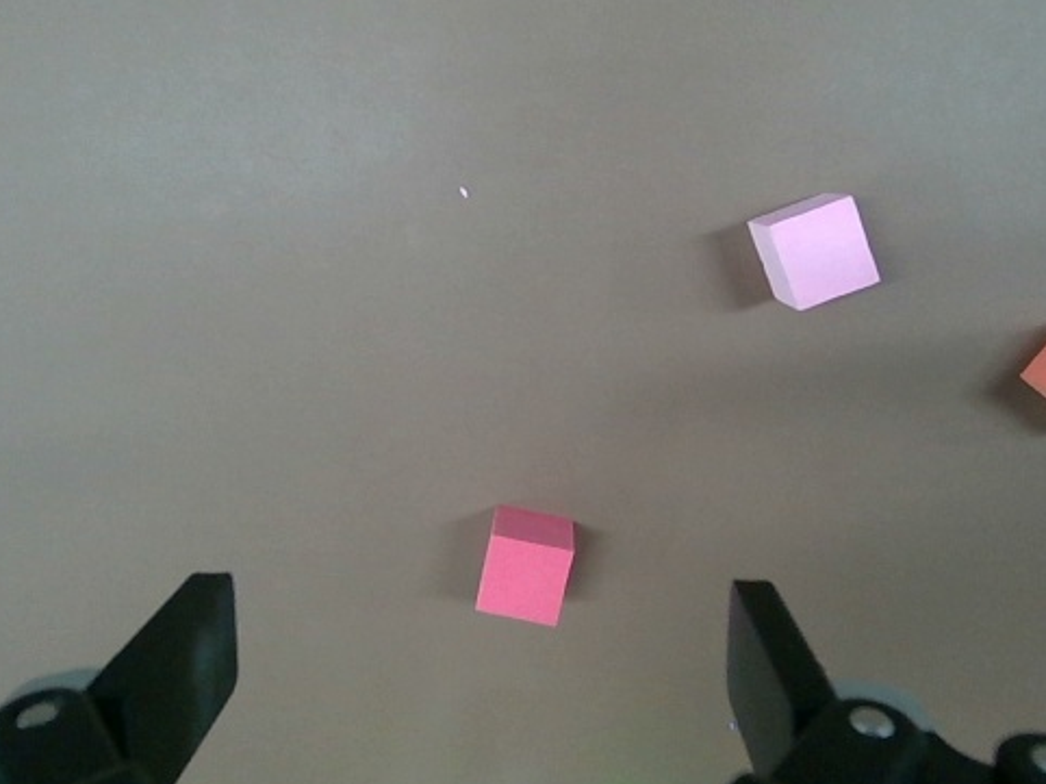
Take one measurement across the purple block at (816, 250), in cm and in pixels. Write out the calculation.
Actual span ≈ 6.9 cm
Edge pixels: (766, 268), (864, 233)
Apparent span = √((864 - 766)² + (268 - 233)²) = 104 px
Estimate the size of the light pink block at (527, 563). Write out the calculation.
Actual span ≈ 7.7 cm
Edge pixels: (516, 616), (538, 512)
Apparent span = √((538 - 516)² + (616 - 512)²) = 106 px
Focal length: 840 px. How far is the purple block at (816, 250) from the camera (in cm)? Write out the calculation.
Depth = focal length · actual span / apparent span = 840 · 6.9 / 104 = 55.7 cm
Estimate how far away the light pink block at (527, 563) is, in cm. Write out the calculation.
Depth = focal length · actual span / apparent span = 840 · 7.7 / 106 = 61.0 cm
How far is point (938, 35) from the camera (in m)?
0.601
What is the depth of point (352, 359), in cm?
63.8
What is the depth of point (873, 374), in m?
0.638
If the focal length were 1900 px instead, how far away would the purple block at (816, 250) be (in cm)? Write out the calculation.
Depth = focal length · actual span / apparent span = 1900 · 6.9 / 104 = 126.1 cm
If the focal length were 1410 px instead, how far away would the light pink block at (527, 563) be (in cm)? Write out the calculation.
Depth = focal length · actual span / apparent span = 1410 · 7.7 / 106 = 102.4 cm
